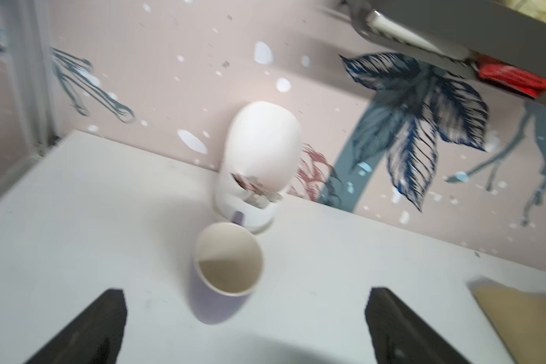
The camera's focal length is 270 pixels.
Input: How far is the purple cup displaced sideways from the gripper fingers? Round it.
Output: 3 centimetres left
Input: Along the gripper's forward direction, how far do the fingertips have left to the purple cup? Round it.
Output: 18 centimetres
